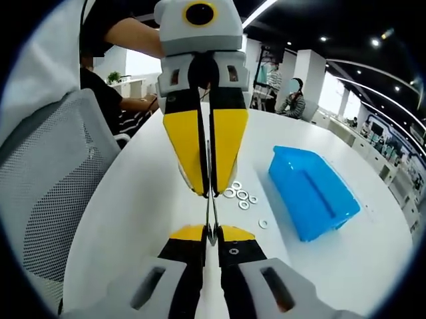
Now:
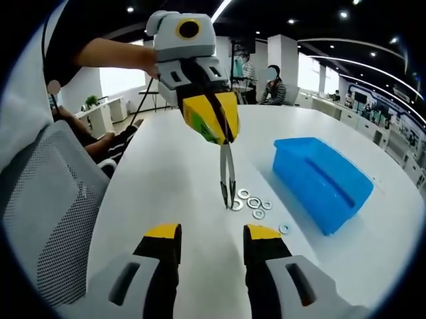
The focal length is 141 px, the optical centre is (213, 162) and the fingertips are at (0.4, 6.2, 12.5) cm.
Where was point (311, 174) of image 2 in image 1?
[303, 185]
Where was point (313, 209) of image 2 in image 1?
[295, 213]
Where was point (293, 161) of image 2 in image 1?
[289, 169]
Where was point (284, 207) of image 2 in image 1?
[269, 206]
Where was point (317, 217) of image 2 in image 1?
[298, 223]
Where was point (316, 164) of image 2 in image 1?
[311, 178]
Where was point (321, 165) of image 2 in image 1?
[315, 179]
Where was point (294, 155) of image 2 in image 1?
[290, 164]
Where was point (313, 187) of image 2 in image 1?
[300, 196]
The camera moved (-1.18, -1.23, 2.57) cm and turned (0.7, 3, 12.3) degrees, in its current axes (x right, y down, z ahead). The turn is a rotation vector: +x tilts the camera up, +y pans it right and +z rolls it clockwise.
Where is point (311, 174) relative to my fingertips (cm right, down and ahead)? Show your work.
Same point in image 1: (303, 185)
Lens distortion: too large to triangulate
Depth ≈ 14.4 cm
Right of the camera ≈ 12.2 cm
Down from the camera ≈ 1.5 cm
Offset = (right, down, depth) − fingertips = (12.2, 1.5, 14.4) − (0.4, 6.2, 12.5) = (11.8, -4.7, 1.9) cm
Would the fingertips close on that exact spot? no
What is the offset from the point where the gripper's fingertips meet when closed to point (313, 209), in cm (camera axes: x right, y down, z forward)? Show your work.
Same point in image 1: (295, 213)
Lens distortion: too large to triangulate
Depth ≈ 14.4 cm
Right of the camera ≈ 13.1 cm
Down from the camera ≈ 6.2 cm
Offset = (right, down, depth) − fingertips = (13.1, 6.2, 14.4) − (0.4, 6.2, 12.5) = (12.7, 0.0, 1.9) cm
Would the fingertips close on that exact spot? no
